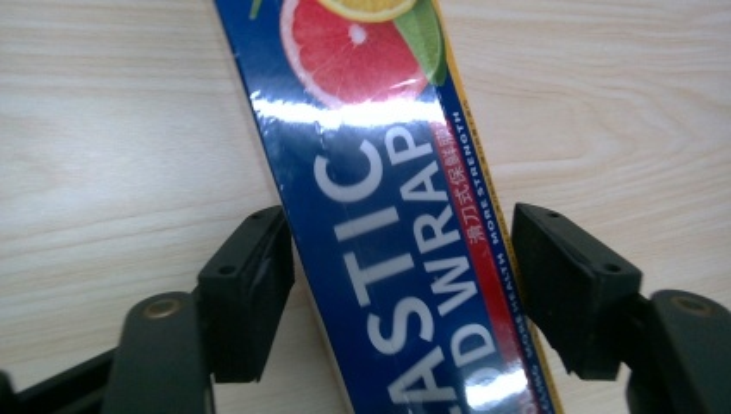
The surface at (506, 297) or the surface at (259, 195): which one is farther away from the camera? surface at (259, 195)
What's nearer the camera in this picture, the surface at (38, 242) or the surface at (340, 332)? surface at (340, 332)
Which one is farther, camera-wise: the surface at (550, 181) or the surface at (64, 100)? surface at (550, 181)
Distance of the surface at (35, 187) from camera < 20 centimetres? Yes.
Kindly provide the distance between the surface at (259, 195) and the surface at (35, 187). I need it in centimeters. Leave out the unit. 6.3
